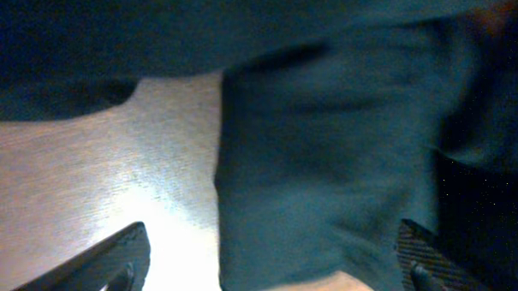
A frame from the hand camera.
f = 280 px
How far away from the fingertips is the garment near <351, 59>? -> around 9.1 centimetres
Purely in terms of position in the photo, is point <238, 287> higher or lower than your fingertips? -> lower
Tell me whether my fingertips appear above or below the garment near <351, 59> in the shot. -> below
